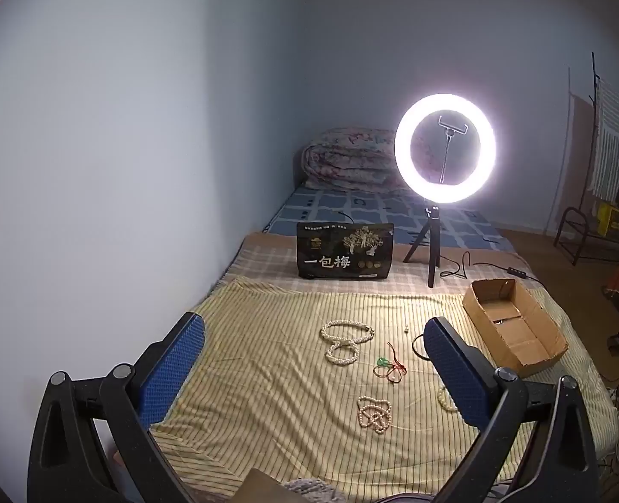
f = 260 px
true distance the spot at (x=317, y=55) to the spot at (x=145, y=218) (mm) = 1682
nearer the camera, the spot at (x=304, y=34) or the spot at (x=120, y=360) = spot at (x=120, y=360)
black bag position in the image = (x=344, y=251)
